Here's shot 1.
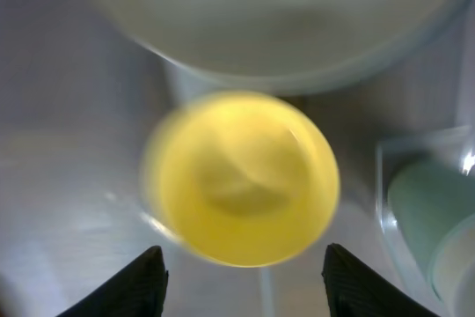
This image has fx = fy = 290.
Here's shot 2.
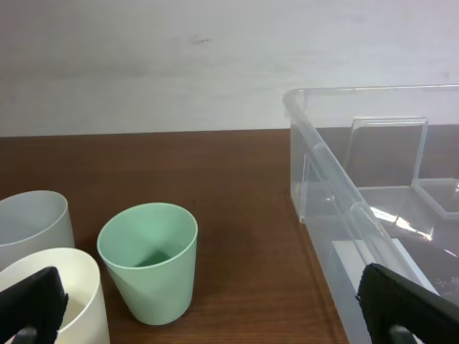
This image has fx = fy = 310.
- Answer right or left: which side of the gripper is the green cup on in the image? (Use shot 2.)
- Left.
